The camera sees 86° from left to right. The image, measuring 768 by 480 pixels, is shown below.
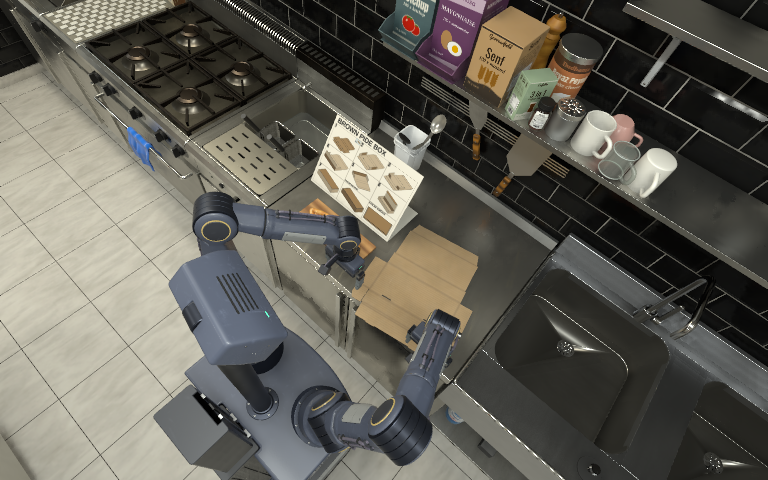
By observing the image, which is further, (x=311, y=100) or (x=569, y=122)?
(x=311, y=100)

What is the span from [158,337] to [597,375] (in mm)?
2117

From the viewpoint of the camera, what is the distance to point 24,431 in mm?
1914

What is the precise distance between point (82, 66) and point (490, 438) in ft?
8.650

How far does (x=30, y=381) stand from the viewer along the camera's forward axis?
2.025 metres

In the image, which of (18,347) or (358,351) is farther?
(18,347)

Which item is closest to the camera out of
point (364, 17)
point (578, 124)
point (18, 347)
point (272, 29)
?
point (578, 124)

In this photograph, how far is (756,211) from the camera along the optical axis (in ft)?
3.506

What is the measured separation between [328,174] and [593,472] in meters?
1.333

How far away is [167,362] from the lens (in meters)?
2.139

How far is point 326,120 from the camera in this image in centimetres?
204.6

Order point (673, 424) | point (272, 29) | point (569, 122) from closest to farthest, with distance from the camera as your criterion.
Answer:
1. point (569, 122)
2. point (673, 424)
3. point (272, 29)

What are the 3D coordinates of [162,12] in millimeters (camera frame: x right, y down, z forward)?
(-1152, -1183, 2162)

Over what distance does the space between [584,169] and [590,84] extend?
0.294 metres

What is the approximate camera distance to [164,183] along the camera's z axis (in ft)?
8.909

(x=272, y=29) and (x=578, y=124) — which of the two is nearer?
(x=578, y=124)

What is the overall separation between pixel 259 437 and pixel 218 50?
180.7cm

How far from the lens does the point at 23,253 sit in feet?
7.750

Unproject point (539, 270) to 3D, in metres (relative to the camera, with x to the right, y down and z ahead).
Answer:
(0.600, 0.118, 1.605)

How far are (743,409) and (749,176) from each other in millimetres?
916

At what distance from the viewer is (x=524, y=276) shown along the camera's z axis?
62.50 inches

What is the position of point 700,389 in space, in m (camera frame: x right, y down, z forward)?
(1.088, 0.514, 1.429)

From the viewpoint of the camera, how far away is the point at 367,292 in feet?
4.853
